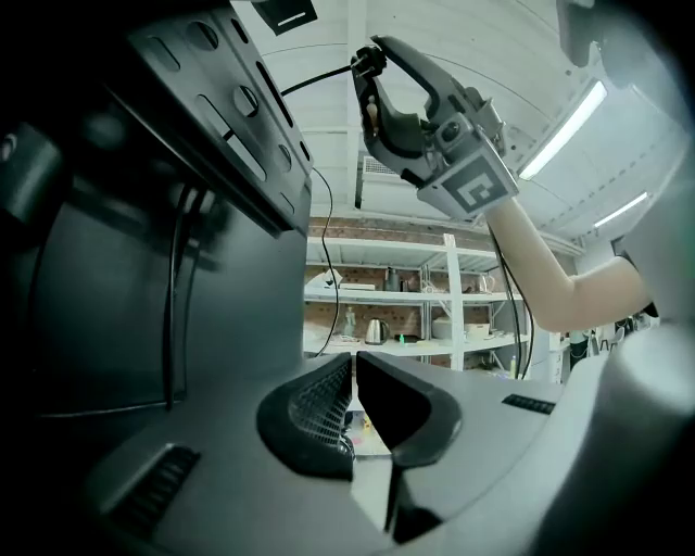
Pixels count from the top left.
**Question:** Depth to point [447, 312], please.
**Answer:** 50.2 inches

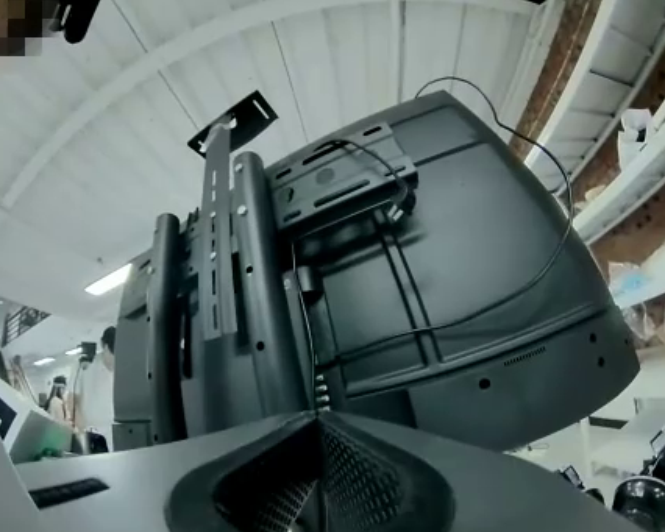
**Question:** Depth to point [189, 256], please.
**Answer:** 16.0 inches

